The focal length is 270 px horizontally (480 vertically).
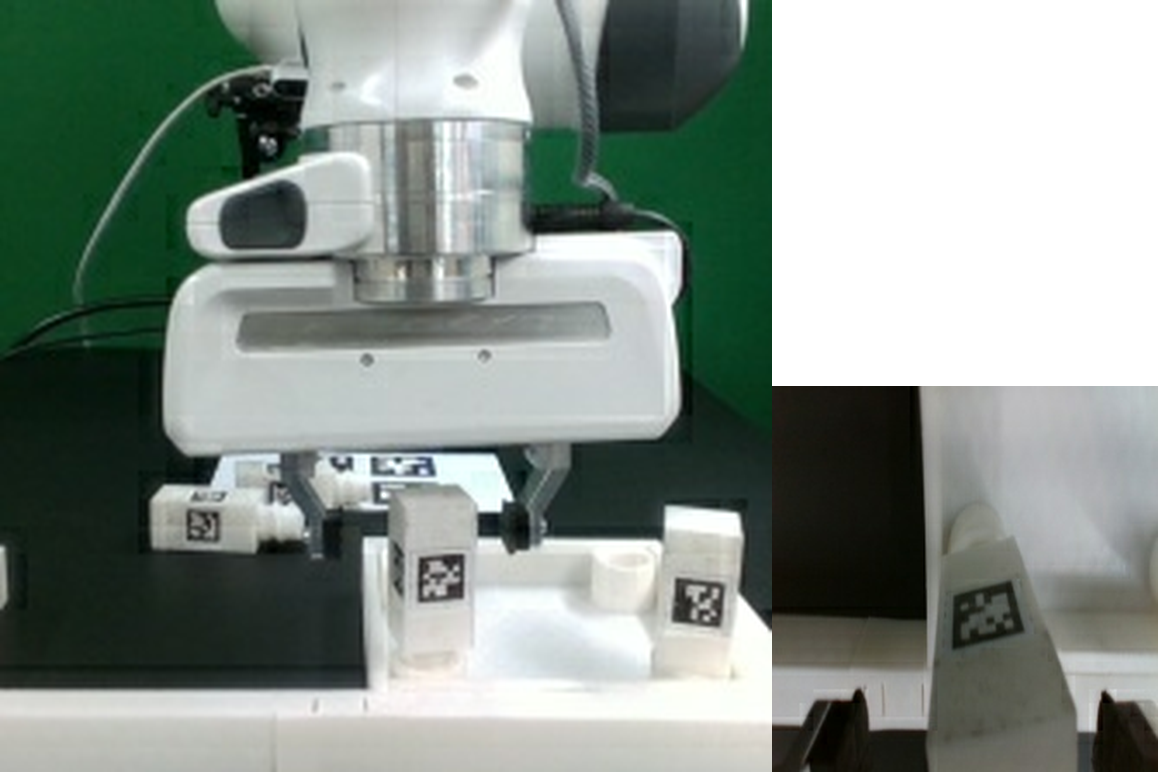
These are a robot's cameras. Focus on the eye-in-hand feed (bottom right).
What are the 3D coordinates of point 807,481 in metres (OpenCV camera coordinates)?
(-0.084, -0.028, 0.143)

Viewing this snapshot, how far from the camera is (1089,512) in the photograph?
5.96 inches

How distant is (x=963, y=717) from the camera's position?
0.06 metres

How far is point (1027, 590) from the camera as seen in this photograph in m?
0.09

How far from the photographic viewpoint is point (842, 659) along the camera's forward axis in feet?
0.46

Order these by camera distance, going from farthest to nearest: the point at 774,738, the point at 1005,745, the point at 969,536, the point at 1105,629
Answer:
the point at 774,738 → the point at 1105,629 → the point at 969,536 → the point at 1005,745

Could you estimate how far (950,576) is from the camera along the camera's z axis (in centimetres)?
10.5

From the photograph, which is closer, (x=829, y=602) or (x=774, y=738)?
(x=829, y=602)

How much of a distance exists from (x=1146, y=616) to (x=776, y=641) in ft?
0.69

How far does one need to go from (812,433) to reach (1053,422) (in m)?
0.12

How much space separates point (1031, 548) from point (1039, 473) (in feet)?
0.08

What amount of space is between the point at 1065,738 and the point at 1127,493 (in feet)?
0.39

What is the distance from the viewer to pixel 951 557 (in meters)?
0.12

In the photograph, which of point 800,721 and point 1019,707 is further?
point 800,721

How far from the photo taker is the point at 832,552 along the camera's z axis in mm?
152

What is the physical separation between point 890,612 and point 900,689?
0.109ft

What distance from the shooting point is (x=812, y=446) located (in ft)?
0.46

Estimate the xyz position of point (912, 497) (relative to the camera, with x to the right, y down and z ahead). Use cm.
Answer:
(-3.0, -2.4, 14.7)

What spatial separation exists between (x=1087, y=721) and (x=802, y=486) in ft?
0.55

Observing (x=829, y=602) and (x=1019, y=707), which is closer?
(x=1019, y=707)

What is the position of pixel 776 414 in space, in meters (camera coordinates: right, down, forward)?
(-0.095, -0.045, 0.135)

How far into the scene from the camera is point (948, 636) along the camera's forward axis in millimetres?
83

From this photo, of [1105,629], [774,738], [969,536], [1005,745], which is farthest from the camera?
[774,738]
